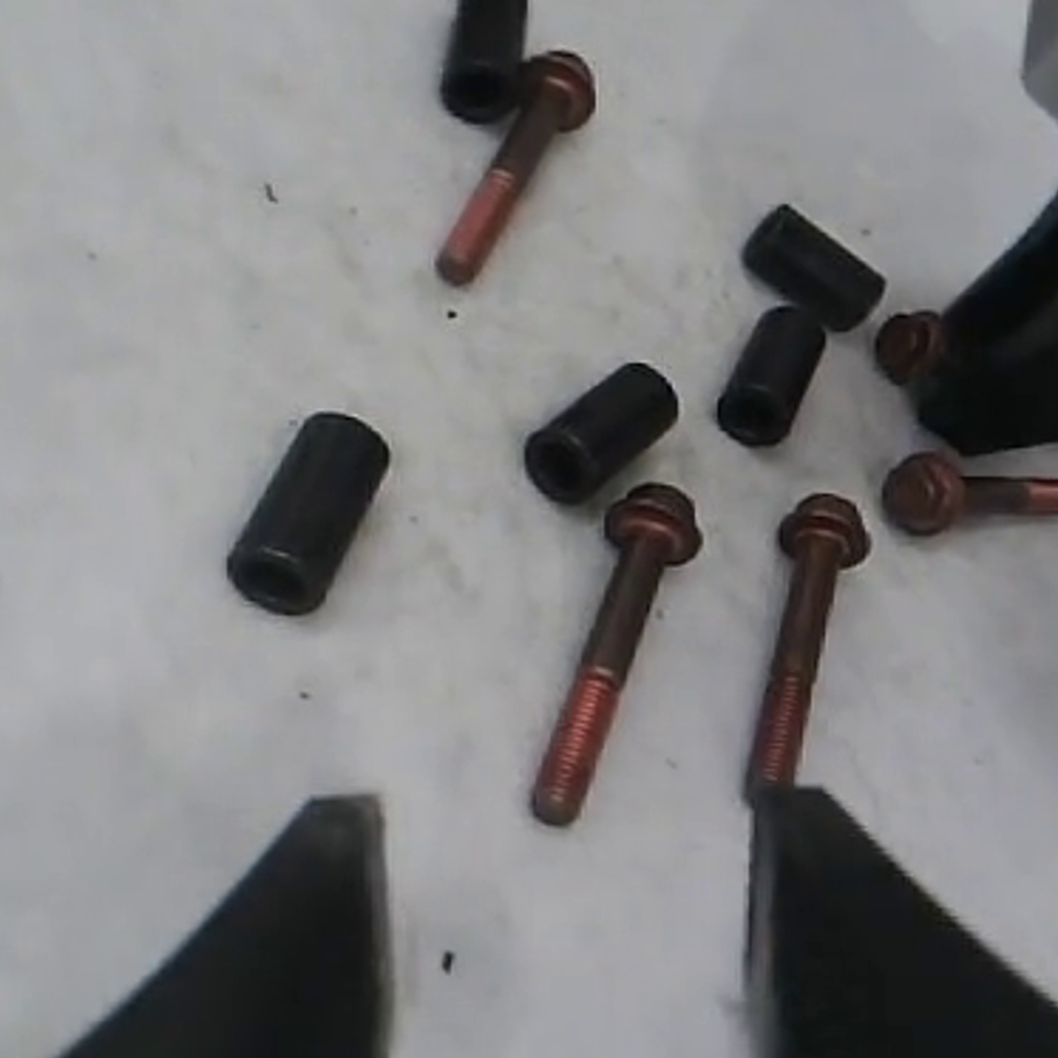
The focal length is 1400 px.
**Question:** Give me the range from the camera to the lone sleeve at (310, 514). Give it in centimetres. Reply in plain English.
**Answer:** The depth of the lone sleeve at (310, 514) is 23.4 cm.

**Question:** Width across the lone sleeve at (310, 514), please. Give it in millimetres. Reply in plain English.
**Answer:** The width of the lone sleeve at (310, 514) is 16 mm.

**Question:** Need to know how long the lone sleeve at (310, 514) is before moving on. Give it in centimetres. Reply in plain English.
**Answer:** Judging from the image, the lone sleeve at (310, 514) is about 3.7 cm long.

